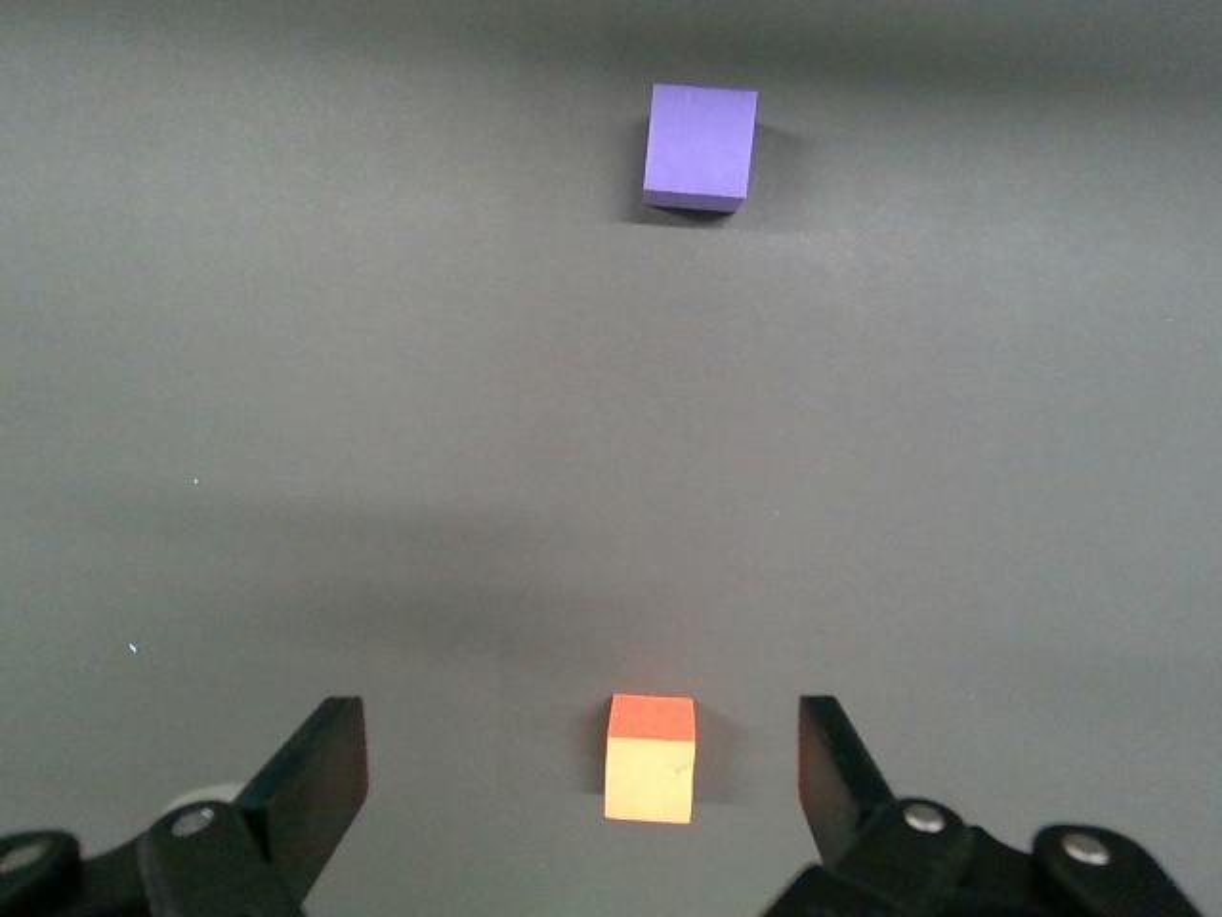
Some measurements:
Question: The purple block near (701, 128) less wide than 4 cm? Write 1 for yes and 0 for no.
Answer: 0

Question: Need to know how long the orange block near (652, 734) is before moving on. In cm, please. Reply in plain English.
Answer: around 8.1 cm

Question: What's the actual width across the orange block near (652, 734) (cm)? Reply in plain English.
Answer: It's about 5.8 cm across.

